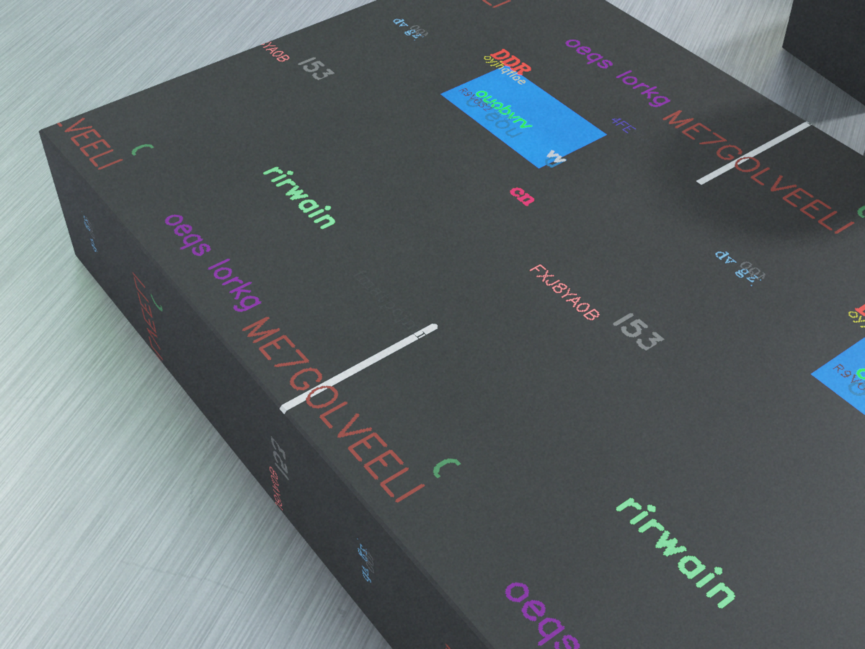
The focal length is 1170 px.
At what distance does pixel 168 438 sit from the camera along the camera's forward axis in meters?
0.349

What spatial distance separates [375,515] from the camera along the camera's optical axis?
0.265 metres

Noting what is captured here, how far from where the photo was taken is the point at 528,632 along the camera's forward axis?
0.244 metres

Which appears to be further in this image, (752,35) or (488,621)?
(752,35)

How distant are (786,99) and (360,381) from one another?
0.858 feet

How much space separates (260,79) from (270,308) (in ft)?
0.355

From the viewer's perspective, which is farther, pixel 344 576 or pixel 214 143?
pixel 214 143

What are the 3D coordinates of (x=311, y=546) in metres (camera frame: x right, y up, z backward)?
(-0.033, -0.061, -0.321)

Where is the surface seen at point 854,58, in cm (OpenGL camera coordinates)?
(16.7, 10.5, -46.2)

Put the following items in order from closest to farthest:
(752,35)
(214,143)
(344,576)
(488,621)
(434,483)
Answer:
(488,621) < (434,483) < (344,576) < (214,143) < (752,35)

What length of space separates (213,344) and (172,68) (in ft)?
0.704

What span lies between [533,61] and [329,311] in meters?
0.134

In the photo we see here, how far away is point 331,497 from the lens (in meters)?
0.285

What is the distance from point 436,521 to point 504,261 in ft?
0.290

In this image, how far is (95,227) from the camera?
1.189 feet

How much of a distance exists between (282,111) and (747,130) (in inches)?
5.79

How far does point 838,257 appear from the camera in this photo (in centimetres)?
32.5

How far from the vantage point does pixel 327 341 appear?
30.3cm

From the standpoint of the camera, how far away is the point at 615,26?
409 millimetres

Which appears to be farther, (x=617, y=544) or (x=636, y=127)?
(x=636, y=127)

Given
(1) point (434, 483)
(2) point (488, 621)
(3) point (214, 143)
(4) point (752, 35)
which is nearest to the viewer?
(2) point (488, 621)

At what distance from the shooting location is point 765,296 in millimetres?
314

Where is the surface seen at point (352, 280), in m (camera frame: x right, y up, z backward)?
(-0.022, 0.012, -0.318)
